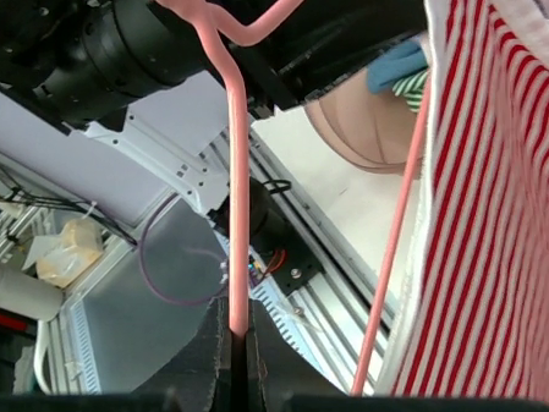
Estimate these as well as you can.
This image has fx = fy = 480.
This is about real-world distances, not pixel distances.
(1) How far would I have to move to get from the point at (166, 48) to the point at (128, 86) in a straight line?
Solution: around 3.6 centimetres
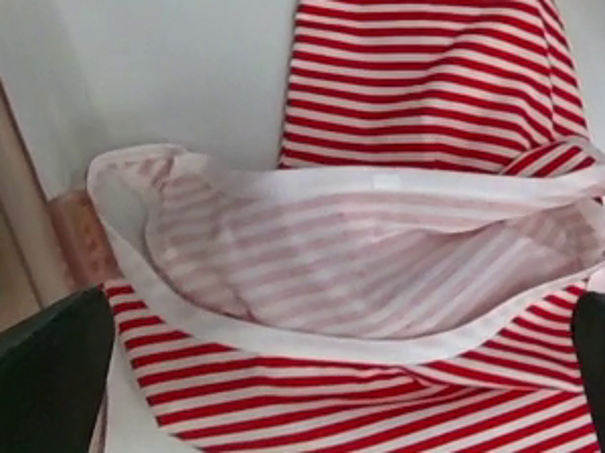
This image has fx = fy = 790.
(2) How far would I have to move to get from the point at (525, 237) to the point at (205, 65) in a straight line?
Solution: around 19.2 centimetres
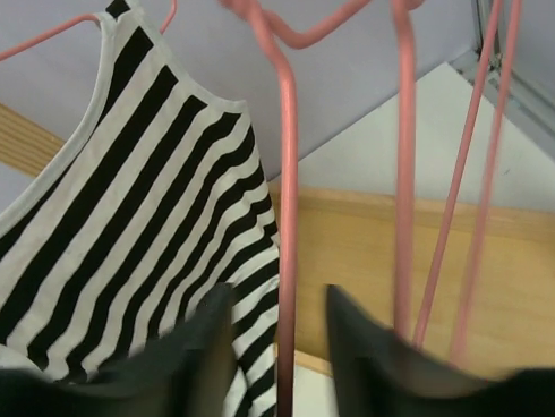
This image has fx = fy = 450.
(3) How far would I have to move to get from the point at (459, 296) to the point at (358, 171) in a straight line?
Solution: around 24.3 centimetres
